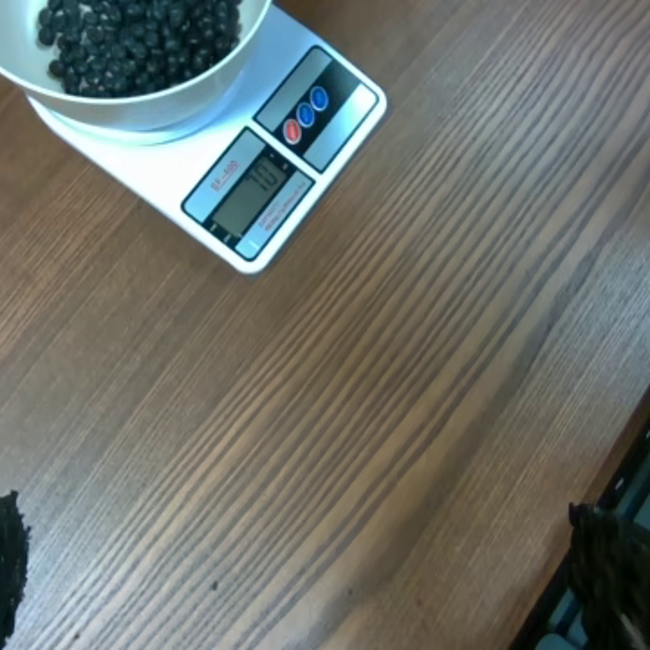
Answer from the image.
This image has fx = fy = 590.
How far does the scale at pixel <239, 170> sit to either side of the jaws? 4.4 cm left
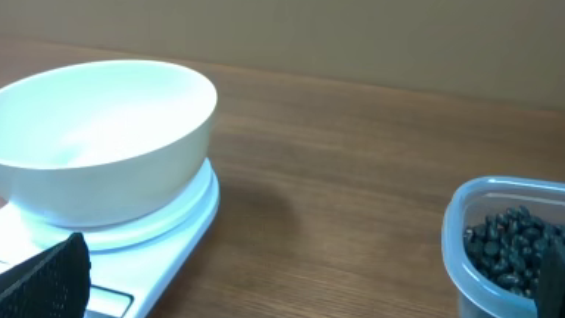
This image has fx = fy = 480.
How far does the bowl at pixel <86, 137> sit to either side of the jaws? 20.3 cm left
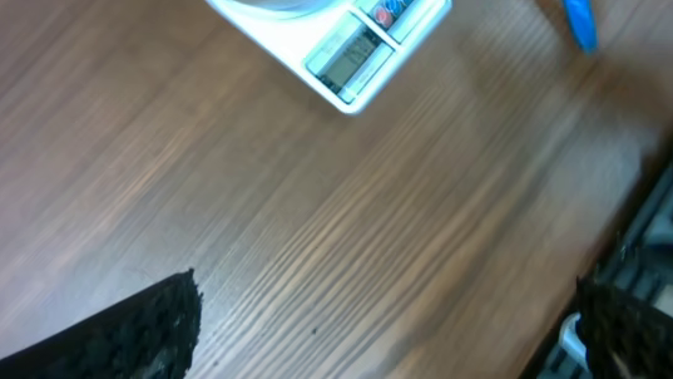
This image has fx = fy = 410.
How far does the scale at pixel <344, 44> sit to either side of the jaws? 4.7 cm left
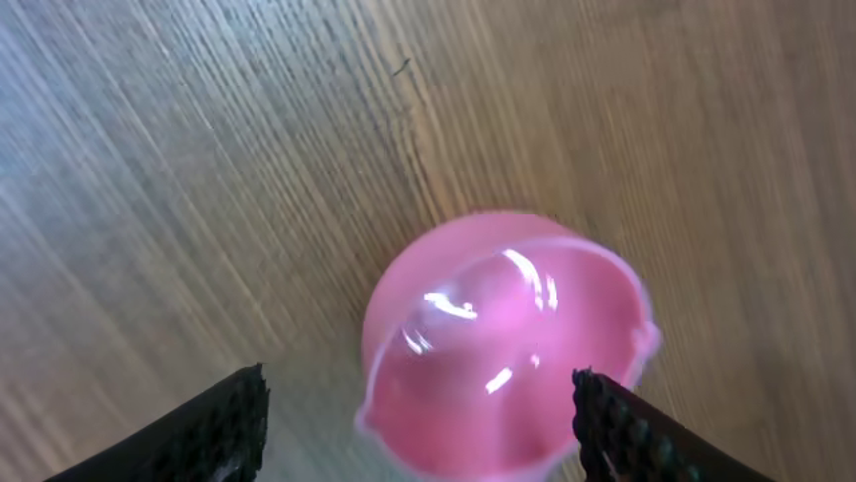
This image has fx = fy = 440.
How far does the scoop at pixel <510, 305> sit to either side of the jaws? 2.6 cm right
